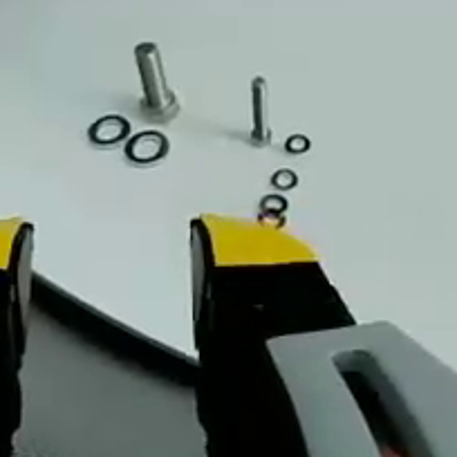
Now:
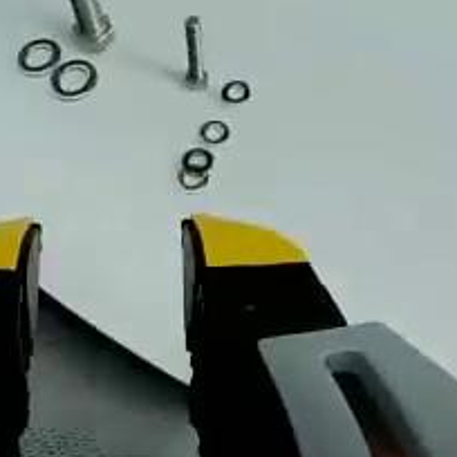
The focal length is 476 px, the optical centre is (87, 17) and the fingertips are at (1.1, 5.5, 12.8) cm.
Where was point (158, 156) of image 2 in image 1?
[233, 207]
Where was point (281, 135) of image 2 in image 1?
[345, 181]
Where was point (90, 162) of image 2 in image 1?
[171, 218]
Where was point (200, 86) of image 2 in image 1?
[265, 142]
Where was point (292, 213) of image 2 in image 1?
[362, 240]
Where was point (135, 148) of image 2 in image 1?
[210, 203]
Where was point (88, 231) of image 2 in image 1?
[176, 279]
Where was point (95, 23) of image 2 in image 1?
[161, 96]
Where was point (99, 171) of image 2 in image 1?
[181, 225]
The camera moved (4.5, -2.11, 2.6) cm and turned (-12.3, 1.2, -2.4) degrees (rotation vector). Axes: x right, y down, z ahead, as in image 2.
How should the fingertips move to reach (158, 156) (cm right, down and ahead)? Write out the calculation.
In image 1: (233, 207)
Lens distortion: too large to triangulate
Depth: about 28.6 cm
Right of the camera: about 4.4 cm
Down from the camera: about 8.7 cm
Offset = (right, down, depth) - fingertips = (4.4, 8.7, 28.6) - (1.1, 5.5, 12.8) = (3.3, 3.2, 15.8) cm
Is that point where the fingertips would close? no
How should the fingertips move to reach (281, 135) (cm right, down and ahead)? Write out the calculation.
In image 1: (345, 181)
Lens distortion: too large to triangulate
Depth: about 27.5 cm
Right of the camera: about 12.2 cm
Down from the camera: about 7.5 cm
Offset = (right, down, depth) - fingertips = (12.2, 7.5, 27.5) - (1.1, 5.5, 12.8) = (11.1, 2.0, 14.7) cm
Is that point where the fingertips would close? no
